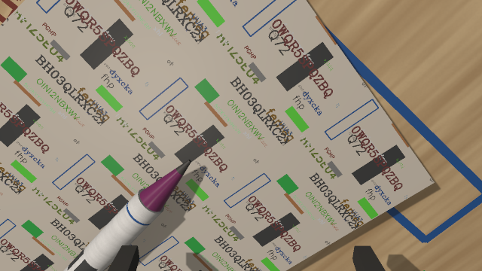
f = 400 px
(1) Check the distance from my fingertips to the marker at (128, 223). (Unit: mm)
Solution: 48 mm
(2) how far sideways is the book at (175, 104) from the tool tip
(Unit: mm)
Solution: Left: 27 mm
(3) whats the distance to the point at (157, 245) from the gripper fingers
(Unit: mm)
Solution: 48 mm
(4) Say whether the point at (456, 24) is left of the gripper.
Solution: No
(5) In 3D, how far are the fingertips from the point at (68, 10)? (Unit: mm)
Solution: 109 mm
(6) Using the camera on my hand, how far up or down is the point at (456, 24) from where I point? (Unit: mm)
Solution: Up: 79 mm
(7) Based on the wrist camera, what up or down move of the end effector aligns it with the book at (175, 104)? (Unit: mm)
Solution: Up: 51 mm
